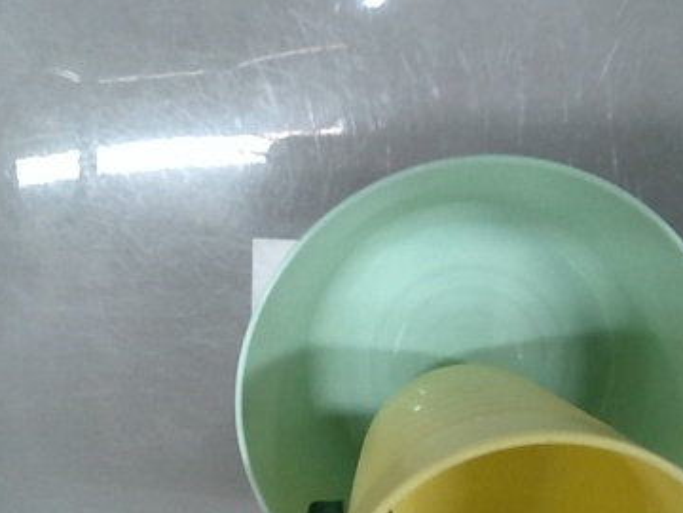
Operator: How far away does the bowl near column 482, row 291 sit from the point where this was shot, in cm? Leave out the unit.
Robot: 21.6
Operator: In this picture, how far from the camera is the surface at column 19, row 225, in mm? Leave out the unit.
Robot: 224
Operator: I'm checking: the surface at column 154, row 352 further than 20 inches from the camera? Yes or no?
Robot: no
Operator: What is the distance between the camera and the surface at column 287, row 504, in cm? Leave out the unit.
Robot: 19.7
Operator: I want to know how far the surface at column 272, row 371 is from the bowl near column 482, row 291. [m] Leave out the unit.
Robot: 0.066
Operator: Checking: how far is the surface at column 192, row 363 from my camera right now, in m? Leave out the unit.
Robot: 0.226
